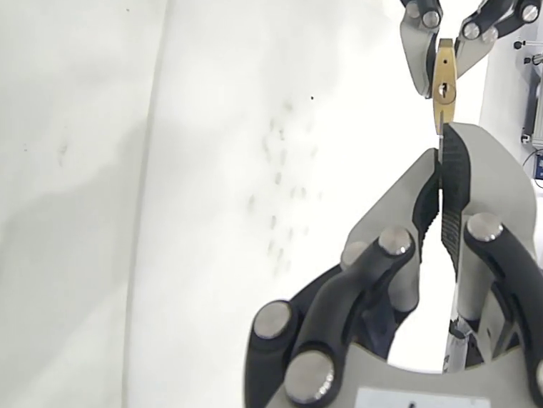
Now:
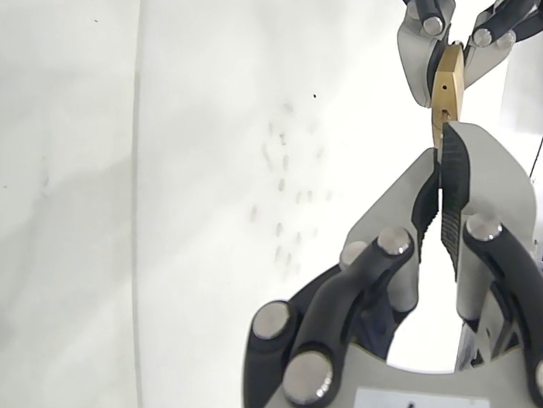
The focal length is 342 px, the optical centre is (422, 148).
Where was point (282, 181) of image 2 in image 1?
[278, 175]
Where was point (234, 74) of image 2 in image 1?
[243, 70]
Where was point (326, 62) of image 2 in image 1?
[324, 69]
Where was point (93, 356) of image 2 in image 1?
[84, 334]
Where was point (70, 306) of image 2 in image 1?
[68, 277]
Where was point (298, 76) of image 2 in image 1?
[299, 78]
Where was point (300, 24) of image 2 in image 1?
[302, 33]
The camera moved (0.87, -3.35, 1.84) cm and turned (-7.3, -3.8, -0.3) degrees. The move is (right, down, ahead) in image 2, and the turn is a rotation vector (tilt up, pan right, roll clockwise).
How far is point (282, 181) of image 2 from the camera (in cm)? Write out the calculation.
In image 1: (278, 175)
Lens distortion: small
Corrected for the turn = (278, 175) rotated by (7.3, 3.8, 0.3) degrees = (304, 131)
Shift in y = 131 - 181 = -50 px
Pixels from centre = 131 - 148 = -17 px
Depth = (focal length × move down - pixels from centre × move ahead) / shift = (342 × (-3.35) - (-17) × 1.84) / (-50) = (-1145.7 - (-31.28)) / (-50) = -1114.42 / (-50) = 22.3 cm
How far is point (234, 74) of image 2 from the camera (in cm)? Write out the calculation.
In image 1: (243, 70)
Lens distortion: too large to triangulate
Depth ≈ 18.5 cm
